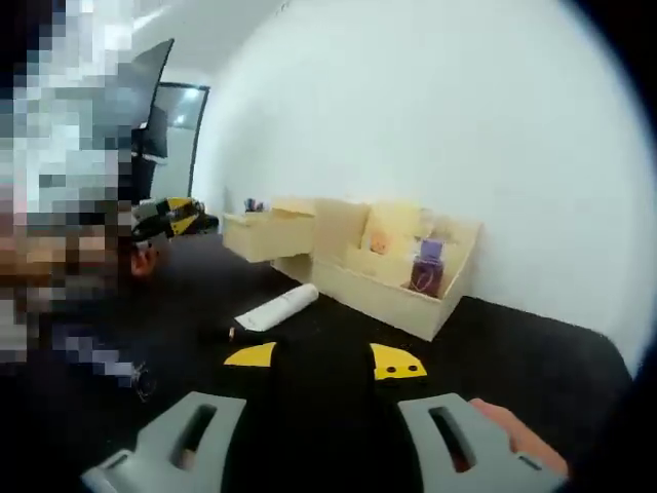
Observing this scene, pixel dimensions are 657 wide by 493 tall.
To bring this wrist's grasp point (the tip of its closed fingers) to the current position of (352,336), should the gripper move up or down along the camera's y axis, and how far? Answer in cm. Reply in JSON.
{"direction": "down", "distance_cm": 4.7}

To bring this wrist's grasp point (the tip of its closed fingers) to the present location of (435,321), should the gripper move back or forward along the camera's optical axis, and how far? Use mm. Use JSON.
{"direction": "forward", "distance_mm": 80}

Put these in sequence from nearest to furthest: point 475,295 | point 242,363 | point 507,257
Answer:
1. point 242,363
2. point 507,257
3. point 475,295

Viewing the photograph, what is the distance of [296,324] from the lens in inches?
9.59

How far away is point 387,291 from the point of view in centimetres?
25.3

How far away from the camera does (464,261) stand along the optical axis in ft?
0.822

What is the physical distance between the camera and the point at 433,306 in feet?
0.685

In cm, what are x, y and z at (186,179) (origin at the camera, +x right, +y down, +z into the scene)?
(-169.1, -80.2, 214.4)

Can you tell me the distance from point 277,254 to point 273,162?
2.075ft

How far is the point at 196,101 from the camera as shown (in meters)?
1.898

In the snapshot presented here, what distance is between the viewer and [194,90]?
5.978 ft

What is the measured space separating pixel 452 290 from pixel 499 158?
28.5cm

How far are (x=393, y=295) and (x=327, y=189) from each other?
17.14 inches

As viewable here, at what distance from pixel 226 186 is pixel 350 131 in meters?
1.000

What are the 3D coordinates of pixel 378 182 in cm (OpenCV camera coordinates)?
(12.4, -15.1, 49.3)

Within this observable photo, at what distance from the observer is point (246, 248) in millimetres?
285

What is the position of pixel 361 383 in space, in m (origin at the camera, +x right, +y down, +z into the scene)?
(0.030, 0.115, 0.154)

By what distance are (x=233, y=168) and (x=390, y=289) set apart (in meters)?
1.203

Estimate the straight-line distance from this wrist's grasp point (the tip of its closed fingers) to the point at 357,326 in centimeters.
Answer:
13.3

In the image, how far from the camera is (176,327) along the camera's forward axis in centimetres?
18.9

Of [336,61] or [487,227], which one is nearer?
[487,227]

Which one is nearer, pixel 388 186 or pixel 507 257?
pixel 507 257

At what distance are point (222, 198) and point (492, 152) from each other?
4.697ft

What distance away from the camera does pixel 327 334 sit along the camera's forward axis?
229mm

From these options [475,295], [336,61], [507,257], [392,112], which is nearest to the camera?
[507,257]

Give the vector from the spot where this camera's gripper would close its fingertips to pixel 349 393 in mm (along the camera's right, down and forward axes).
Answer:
(7, 61, 14)

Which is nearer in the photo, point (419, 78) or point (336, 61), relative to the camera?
point (419, 78)
